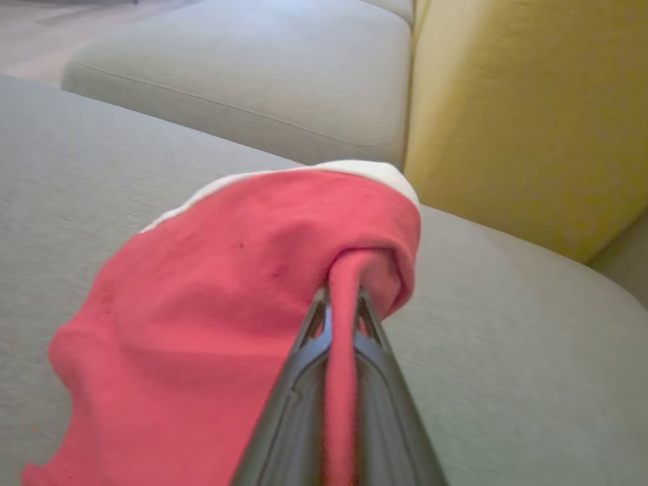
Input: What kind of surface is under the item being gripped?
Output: It is on a grey upholstered seat, like a sofa cushion.
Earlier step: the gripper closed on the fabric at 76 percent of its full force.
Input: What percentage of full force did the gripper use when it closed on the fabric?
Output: 76 percent
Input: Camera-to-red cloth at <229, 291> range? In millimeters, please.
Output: 113 mm
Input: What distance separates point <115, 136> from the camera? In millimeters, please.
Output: 327 mm
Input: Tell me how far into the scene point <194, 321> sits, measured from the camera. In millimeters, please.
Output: 119 mm
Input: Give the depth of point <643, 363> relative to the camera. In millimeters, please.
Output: 268 mm
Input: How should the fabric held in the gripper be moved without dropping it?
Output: Keep a firm pinch on the fold and lift it slowly so the fabric doesn't slip out.
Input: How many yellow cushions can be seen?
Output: One
